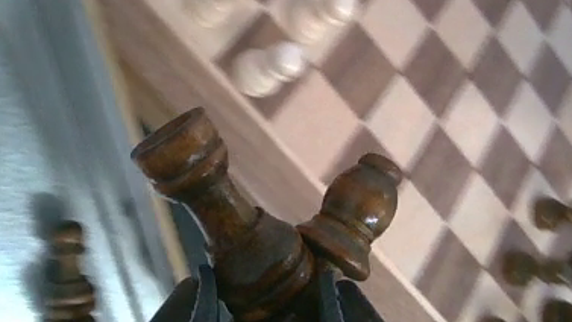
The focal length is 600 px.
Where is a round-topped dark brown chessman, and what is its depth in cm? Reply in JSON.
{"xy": [360, 199], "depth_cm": 9.9}
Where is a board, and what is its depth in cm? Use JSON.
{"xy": [478, 70], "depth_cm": 27.3}
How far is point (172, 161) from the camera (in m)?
0.085
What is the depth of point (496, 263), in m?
0.259
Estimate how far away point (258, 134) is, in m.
0.207
